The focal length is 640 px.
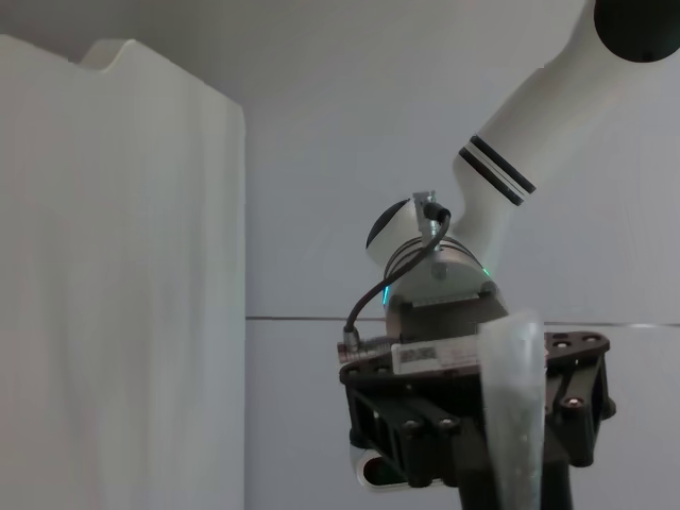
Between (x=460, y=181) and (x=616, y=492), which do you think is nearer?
(x=460, y=181)

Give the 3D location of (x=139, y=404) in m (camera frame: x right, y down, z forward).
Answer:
(-0.120, 0.085, 0.373)

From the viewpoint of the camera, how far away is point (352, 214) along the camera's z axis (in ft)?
2.547

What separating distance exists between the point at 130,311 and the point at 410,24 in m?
0.526

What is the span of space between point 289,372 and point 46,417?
558mm

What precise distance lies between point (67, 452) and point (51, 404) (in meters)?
0.028

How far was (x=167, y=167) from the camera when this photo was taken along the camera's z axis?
41.7 cm

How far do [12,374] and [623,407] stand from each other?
746mm

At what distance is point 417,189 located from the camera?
2.526 ft

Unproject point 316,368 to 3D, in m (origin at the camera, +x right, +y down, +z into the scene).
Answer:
(-0.039, 0.140, 0.804)

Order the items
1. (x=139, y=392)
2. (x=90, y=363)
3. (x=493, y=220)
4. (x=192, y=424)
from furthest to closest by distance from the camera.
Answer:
(x=192, y=424)
(x=493, y=220)
(x=139, y=392)
(x=90, y=363)

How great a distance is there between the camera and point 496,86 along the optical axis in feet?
2.469

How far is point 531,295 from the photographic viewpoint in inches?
30.81

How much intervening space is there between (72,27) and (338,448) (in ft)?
1.943

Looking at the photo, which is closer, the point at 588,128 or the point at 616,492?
the point at 588,128

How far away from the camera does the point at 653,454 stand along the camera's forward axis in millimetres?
807

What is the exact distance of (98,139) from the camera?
30.2cm

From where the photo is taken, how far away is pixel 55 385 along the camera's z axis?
26.4cm

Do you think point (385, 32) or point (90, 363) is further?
point (385, 32)

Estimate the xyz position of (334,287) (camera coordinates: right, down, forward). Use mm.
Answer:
(-16, 38, 792)

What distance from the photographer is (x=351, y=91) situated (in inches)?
29.72

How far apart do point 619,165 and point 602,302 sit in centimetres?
16.4

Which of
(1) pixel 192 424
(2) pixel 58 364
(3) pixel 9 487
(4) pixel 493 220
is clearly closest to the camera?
(3) pixel 9 487
